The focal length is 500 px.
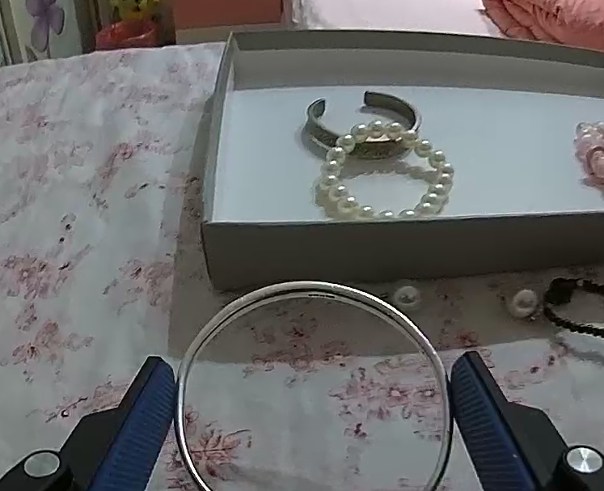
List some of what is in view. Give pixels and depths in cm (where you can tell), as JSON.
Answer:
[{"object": "white pearl bracelet", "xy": [385, 184]}, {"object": "metal cuff", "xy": [363, 122]}, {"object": "thin silver bangle", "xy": [315, 286]}, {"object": "grey tray", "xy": [477, 247], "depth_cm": 18.7}]

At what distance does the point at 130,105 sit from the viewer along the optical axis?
0.32 meters

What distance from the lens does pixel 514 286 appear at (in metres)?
0.20

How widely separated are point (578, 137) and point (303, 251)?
0.701 ft

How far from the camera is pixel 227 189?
0.794 ft

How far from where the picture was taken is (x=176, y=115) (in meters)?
0.30

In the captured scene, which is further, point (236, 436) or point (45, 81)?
point (45, 81)

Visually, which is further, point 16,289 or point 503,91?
point 503,91

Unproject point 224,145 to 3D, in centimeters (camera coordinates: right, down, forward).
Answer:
(-4.2, -5.4, 26.5)

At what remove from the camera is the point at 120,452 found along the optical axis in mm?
82

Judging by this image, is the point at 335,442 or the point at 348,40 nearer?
the point at 335,442

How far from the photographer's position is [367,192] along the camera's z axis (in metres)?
0.24

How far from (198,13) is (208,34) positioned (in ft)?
0.33

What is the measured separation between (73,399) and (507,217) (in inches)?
6.76

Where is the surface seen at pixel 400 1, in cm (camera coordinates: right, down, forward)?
(31.9, -79.6, 147.1)

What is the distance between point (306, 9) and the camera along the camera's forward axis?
1435 mm

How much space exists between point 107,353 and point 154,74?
0.828 feet

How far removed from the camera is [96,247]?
21.5 cm
